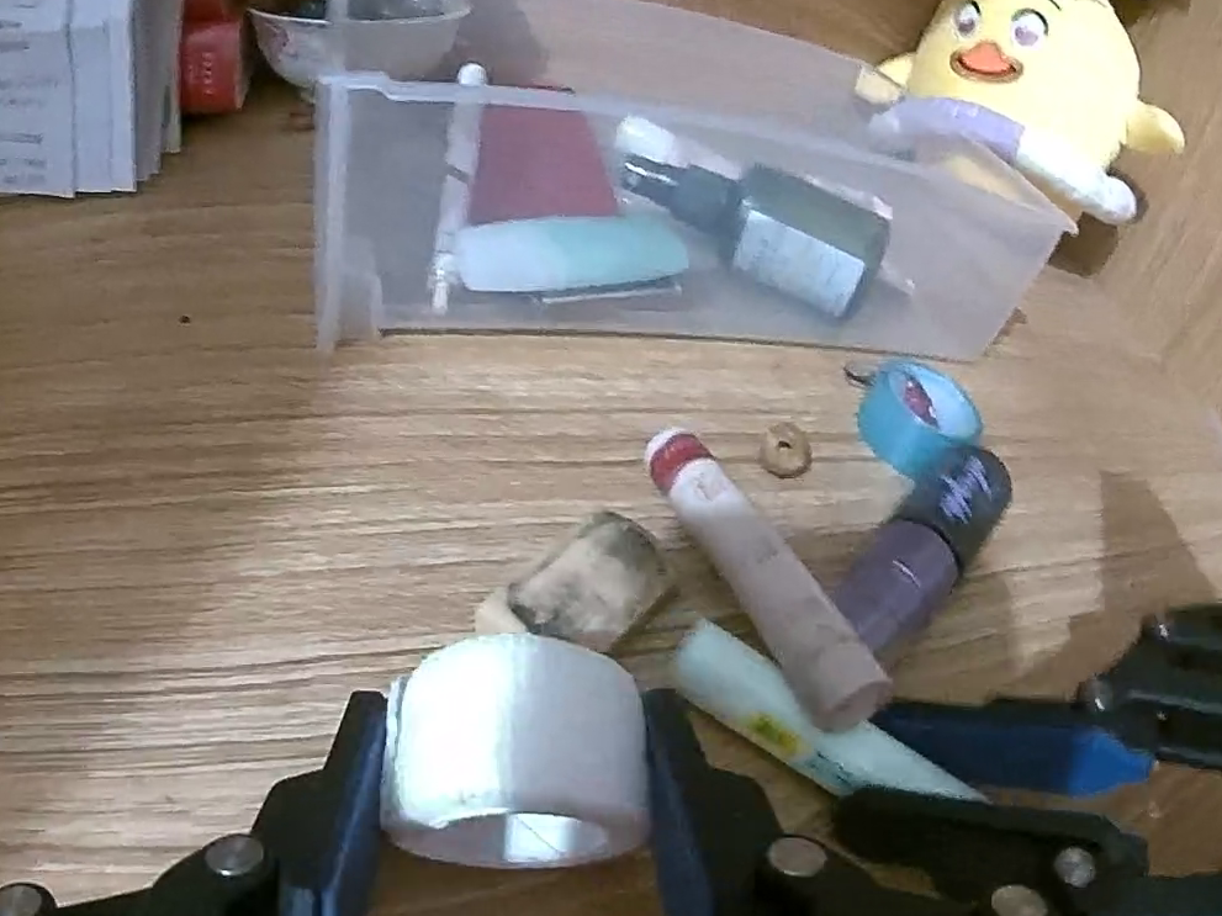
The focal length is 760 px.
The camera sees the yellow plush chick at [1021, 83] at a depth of 29 centimeters.
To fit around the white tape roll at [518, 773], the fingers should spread 4 centimeters.
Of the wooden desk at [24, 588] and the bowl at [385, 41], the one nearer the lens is the wooden desk.
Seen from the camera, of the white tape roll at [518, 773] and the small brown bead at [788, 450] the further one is the small brown bead.
